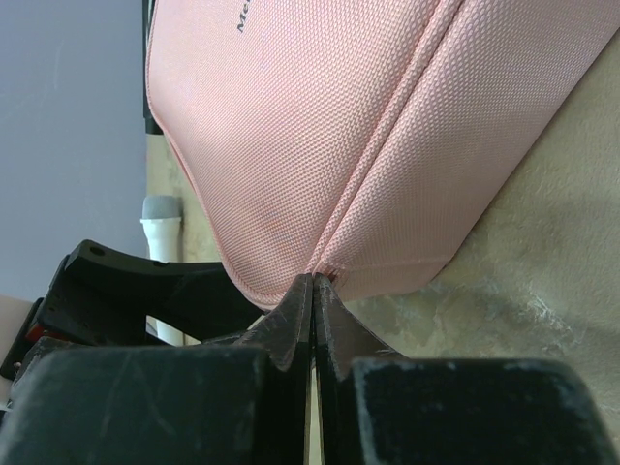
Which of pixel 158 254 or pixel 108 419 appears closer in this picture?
pixel 108 419

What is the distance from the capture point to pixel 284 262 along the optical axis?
0.15m

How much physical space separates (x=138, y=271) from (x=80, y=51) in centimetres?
57.0

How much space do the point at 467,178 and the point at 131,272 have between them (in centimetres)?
16.4

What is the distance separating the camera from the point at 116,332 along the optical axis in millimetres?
184

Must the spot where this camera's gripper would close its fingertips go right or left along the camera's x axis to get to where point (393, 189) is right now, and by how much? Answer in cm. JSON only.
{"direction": "right", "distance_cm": 2.7}

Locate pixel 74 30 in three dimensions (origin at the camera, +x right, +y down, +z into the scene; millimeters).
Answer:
(-374, -319, 578)

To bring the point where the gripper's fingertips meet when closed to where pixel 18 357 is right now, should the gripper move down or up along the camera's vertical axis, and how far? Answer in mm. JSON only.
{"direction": "down", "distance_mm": 30}

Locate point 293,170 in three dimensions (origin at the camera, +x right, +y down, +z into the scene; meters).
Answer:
(-0.009, -0.024, 0.137)

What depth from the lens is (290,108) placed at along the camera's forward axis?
13.3 centimetres

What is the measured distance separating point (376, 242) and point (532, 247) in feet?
0.25

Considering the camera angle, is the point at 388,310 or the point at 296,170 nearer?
the point at 296,170

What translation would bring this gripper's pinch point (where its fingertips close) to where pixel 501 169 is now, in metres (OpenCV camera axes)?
(0.077, -0.047, 0.007)

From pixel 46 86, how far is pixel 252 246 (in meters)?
0.60

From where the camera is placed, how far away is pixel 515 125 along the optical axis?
13.7 centimetres

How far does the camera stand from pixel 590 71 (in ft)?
0.48

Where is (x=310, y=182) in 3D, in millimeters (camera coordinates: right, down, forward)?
(-3, -20, 133)

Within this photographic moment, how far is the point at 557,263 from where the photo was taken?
160mm

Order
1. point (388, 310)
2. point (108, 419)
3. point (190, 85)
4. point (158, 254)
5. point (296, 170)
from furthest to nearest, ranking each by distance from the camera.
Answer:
point (158, 254), point (388, 310), point (190, 85), point (296, 170), point (108, 419)

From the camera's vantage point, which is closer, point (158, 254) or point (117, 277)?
point (117, 277)

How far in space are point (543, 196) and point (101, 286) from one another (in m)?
0.21

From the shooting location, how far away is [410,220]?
14.6 cm

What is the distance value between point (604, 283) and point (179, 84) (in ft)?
0.70

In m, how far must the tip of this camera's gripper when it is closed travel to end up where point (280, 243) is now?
0.02

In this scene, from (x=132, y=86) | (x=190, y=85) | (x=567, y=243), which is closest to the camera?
(x=567, y=243)

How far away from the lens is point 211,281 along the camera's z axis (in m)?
0.21

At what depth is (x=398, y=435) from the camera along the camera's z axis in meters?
0.03
